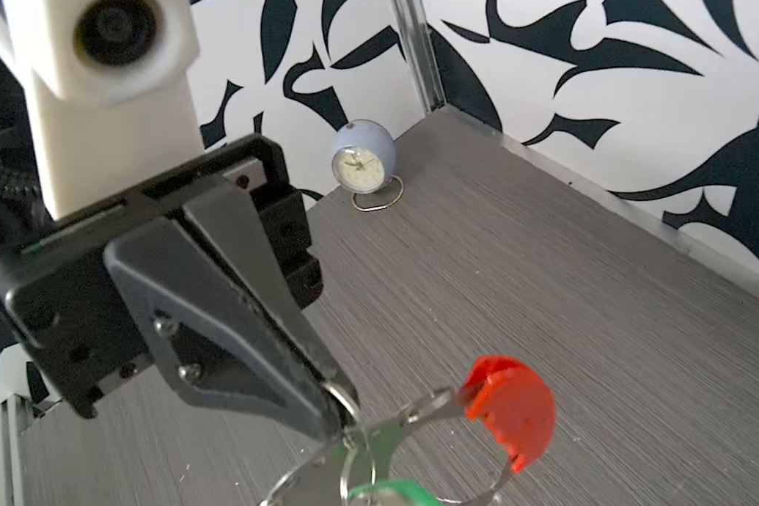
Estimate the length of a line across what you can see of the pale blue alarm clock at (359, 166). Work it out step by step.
True size ≈ 8.5 cm
Opposite edges: (333, 172), (396, 158)
Size in pixels = √((396 - 333)² + (172 - 158)²) = 65 px
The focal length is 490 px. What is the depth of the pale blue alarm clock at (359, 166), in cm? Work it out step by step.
Depth = focal length · true size / size in pixels = 490 · 8.5 / 65 = 64.1 cm
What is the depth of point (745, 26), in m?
0.377
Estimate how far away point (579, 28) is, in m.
0.507
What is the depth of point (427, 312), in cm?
55.7
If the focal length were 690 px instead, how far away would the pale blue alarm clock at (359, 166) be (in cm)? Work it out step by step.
Depth = focal length · true size / size in pixels = 690 · 8.5 / 65 = 90.2 cm
